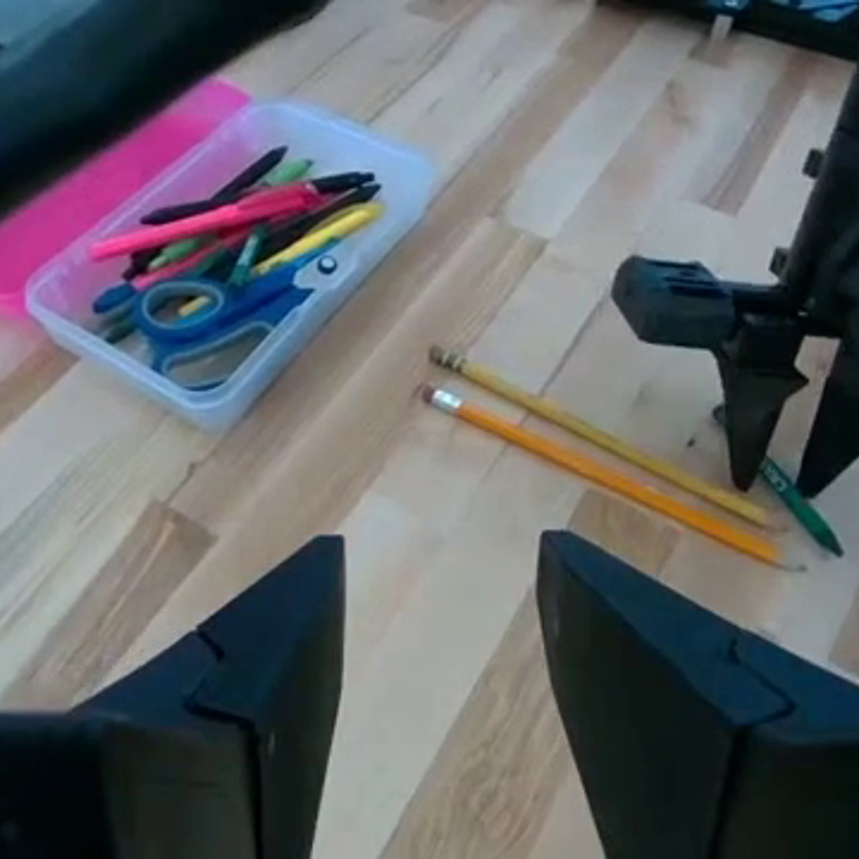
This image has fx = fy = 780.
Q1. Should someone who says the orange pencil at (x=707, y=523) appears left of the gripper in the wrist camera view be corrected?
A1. yes

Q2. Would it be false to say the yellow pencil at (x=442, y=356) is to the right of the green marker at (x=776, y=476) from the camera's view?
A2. yes

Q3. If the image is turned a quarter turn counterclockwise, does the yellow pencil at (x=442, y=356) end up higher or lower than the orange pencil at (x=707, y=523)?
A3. lower

